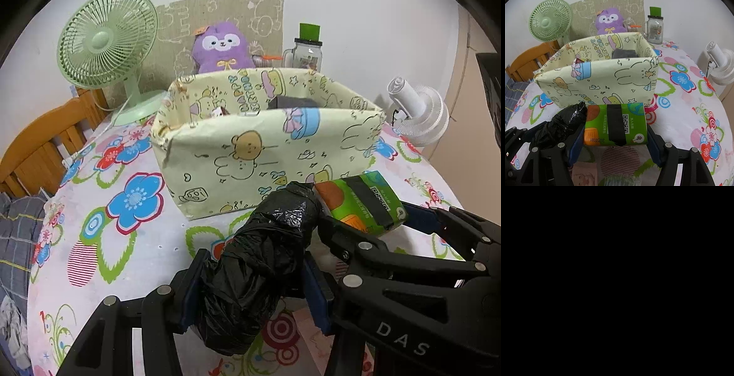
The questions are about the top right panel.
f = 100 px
Of the box near (x=600, y=80) and the green tissue pack near (x=615, y=123), the one nearer the lens is the green tissue pack.
The depth at the spot at pixel (x=615, y=37) is 212 mm.
The spot at pixel (x=621, y=98) sits 152 mm from the camera.
Of the spot at pixel (x=583, y=74) and the spot at pixel (x=650, y=34), the one sitting further away is the spot at pixel (x=650, y=34).
